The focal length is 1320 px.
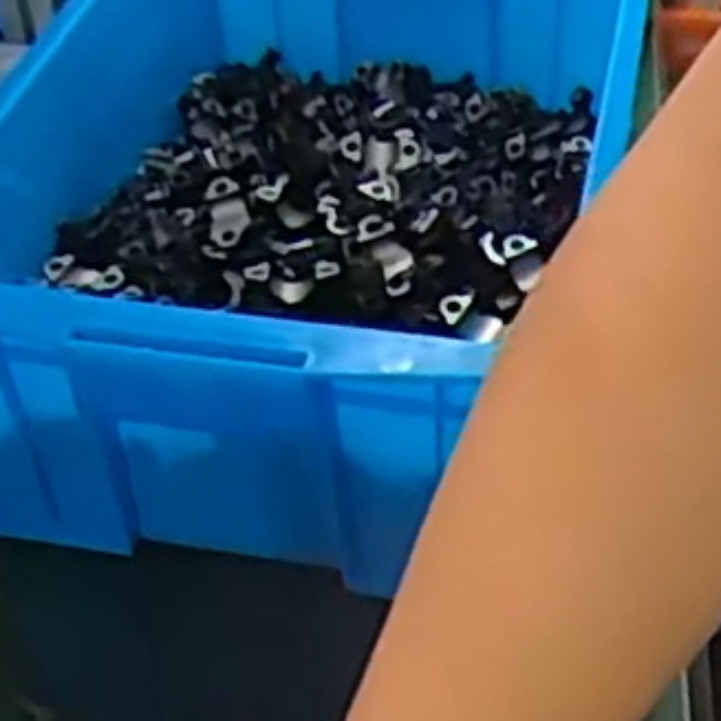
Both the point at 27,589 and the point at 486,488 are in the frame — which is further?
the point at 27,589

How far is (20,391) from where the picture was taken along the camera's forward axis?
0.569 m

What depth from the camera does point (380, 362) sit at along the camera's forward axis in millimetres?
491

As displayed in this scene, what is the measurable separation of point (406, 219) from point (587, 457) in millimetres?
346

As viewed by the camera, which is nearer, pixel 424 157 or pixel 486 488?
pixel 486 488

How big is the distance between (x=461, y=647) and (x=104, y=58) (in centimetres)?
49.7

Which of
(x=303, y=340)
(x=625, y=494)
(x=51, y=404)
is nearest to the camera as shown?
(x=625, y=494)

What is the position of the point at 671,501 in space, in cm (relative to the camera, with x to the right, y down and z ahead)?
(7.4, 3.4, 31.2)

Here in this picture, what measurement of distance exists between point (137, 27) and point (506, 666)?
53.3 centimetres

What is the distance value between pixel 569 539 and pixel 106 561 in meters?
0.359

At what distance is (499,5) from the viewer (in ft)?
2.712

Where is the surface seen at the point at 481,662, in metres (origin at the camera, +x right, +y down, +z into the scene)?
(0.029, 0.072, 0.314)

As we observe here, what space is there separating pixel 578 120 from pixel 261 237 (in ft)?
0.886

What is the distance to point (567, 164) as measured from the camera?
756mm

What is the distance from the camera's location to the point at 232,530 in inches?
24.10

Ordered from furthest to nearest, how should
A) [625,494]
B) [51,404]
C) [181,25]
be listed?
[181,25], [51,404], [625,494]

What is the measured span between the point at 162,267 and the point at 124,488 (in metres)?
0.108

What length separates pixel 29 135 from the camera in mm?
682

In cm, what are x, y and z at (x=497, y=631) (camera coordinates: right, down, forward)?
(3.3, 6.5, 31.4)

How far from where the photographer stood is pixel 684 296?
29.6 centimetres

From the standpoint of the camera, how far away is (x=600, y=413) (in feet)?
1.009

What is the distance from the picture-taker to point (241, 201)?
64.9cm
